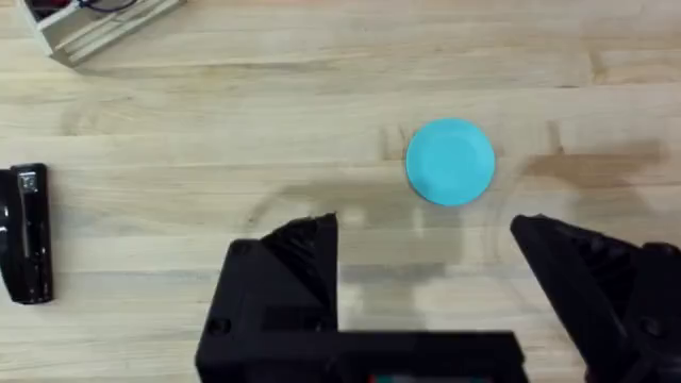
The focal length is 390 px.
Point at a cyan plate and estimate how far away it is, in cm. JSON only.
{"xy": [450, 161], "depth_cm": 50.6}
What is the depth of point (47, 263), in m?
0.51
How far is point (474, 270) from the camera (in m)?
0.51
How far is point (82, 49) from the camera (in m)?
0.52
